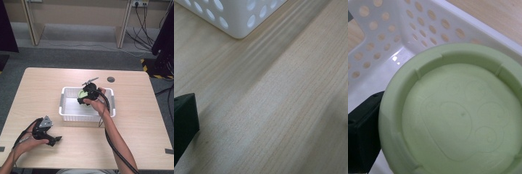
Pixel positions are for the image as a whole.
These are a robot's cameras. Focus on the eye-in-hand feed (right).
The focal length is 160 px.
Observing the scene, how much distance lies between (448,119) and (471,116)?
1.1 cm

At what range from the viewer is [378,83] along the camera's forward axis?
17.1cm

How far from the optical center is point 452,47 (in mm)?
84

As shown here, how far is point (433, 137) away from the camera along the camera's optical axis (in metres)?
0.07

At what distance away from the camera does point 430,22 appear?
131 millimetres

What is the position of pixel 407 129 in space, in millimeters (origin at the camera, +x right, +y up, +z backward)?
(-13, -20, -74)

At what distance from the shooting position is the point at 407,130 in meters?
0.07

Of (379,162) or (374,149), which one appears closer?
(374,149)

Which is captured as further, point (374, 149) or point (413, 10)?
point (413, 10)

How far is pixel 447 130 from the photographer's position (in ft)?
0.24

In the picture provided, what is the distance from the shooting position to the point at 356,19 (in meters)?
0.13

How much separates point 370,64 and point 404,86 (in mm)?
105

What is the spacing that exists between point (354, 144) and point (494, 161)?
0.06 metres

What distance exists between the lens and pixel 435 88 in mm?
82

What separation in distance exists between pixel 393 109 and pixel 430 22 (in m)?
0.09

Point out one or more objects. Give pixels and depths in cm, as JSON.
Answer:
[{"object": "pale green round lid", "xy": [465, 111], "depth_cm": 7.6}]

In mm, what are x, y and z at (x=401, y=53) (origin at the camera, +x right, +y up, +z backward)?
(-38, 38, -182)
